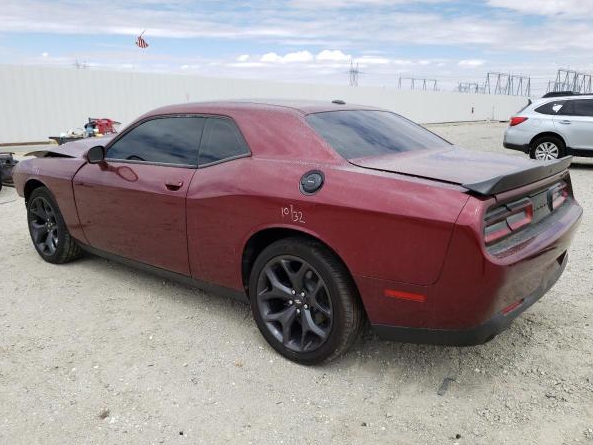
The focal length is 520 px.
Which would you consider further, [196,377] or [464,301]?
[196,377]

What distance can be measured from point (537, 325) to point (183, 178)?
8.39 feet

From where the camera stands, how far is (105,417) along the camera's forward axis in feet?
8.58

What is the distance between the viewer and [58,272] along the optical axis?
15.6 feet

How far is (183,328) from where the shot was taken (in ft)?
11.8

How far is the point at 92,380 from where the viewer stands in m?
2.96

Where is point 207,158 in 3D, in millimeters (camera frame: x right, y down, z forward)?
(-582, -419, 3425)

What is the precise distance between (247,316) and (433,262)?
177cm

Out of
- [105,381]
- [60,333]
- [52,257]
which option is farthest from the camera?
[52,257]

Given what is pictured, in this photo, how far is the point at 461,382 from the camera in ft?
9.51

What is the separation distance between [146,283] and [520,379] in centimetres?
298

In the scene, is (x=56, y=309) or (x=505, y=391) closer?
(x=505, y=391)

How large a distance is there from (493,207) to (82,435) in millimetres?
2219

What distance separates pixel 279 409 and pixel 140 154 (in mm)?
2195

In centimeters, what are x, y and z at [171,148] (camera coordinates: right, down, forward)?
(-88, -52, 369)

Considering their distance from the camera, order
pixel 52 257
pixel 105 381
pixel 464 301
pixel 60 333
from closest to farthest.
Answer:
pixel 464 301, pixel 105 381, pixel 60 333, pixel 52 257

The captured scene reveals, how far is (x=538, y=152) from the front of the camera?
37.0 ft

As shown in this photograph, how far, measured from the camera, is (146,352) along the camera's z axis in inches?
129

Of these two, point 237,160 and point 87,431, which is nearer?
point 87,431

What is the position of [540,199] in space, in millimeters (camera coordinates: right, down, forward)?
(1357, -128, 2904)

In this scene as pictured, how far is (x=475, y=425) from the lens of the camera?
2.52 metres

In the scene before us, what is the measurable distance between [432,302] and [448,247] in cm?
30

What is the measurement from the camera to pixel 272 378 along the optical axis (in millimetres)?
2969
